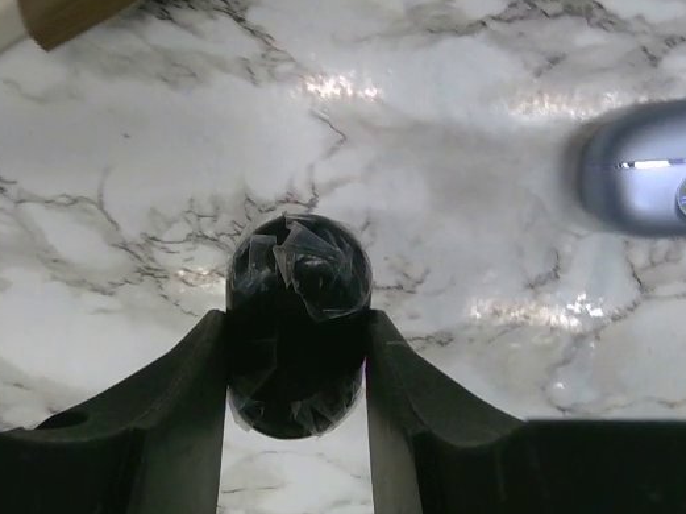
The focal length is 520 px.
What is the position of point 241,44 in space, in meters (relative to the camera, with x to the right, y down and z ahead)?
(-0.040, -0.084, 0.202)

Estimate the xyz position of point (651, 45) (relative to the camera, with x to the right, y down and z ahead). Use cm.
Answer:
(11.2, -7.7, 19.1)

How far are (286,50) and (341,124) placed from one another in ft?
0.117

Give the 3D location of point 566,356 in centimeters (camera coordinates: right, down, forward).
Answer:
(9.4, 4.2, 22.0)

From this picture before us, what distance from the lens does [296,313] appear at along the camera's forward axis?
13.3 centimetres

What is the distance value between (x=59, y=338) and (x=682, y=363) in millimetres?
276

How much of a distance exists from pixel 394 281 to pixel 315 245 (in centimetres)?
9.0

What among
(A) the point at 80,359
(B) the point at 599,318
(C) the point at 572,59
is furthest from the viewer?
(A) the point at 80,359

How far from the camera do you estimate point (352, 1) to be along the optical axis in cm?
19.5

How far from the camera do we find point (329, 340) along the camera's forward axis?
0.135m

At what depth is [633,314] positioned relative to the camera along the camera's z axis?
0.214 m

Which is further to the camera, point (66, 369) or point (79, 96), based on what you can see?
point (66, 369)

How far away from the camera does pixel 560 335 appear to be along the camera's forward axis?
0.715 feet

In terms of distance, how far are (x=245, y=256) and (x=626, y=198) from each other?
131mm

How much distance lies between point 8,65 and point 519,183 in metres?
0.218

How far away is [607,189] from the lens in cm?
18.1

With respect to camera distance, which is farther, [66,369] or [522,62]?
[66,369]

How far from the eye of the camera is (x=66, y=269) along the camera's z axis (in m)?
0.230

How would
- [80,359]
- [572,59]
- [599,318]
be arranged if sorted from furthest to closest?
[80,359] > [599,318] > [572,59]

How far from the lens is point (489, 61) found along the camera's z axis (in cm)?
19.6

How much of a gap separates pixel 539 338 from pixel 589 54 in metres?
0.112

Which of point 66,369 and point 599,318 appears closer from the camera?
point 599,318

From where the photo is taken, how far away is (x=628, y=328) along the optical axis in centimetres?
21.5
